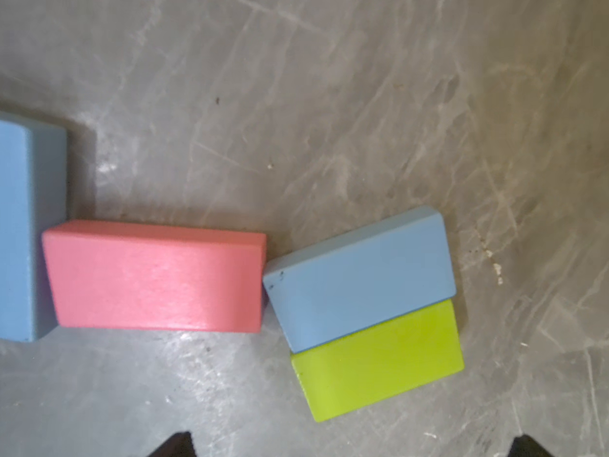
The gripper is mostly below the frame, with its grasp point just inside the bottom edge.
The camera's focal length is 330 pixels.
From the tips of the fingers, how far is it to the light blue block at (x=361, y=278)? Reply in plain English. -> Roughly 5cm.
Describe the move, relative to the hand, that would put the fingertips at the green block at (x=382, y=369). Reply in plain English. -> 1cm to the right, 0cm up and 3cm forward to reach the green block at (x=382, y=369).
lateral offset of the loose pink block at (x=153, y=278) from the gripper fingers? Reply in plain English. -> It comes to 6cm to the left.
